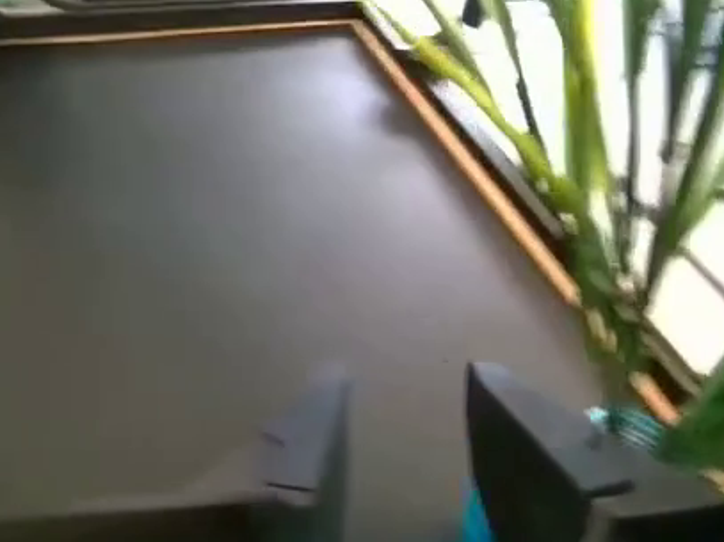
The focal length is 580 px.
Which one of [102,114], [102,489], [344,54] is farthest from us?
[344,54]

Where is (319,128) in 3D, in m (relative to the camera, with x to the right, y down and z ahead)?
(-0.036, -0.119, 0.489)

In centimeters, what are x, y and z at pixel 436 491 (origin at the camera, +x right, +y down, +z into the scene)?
(4.0, 11.8, 30.6)

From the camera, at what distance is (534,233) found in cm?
44.9

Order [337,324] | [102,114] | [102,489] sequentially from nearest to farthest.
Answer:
[102,489] < [337,324] < [102,114]

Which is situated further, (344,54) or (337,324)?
(344,54)

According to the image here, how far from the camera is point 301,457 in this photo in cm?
6.7

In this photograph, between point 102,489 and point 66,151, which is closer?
point 102,489

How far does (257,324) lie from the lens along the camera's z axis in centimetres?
35.3

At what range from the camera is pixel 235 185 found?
1.400 feet

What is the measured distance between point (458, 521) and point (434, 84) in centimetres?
39.6

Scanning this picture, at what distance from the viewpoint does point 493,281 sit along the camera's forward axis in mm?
413

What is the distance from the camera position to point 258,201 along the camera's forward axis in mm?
421

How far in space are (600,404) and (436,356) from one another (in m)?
0.108

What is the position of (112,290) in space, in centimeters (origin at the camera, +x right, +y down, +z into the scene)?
(-14.9, 1.2, 35.0)

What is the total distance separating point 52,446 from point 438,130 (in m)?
0.386

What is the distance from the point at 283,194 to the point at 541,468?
37.7 centimetres

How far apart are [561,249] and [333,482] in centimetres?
39.6

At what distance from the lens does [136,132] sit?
1.456 feet

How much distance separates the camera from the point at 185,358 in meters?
0.330

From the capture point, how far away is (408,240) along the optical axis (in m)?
0.423

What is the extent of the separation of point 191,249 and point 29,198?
11.2cm

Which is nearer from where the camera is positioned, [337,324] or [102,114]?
[337,324]
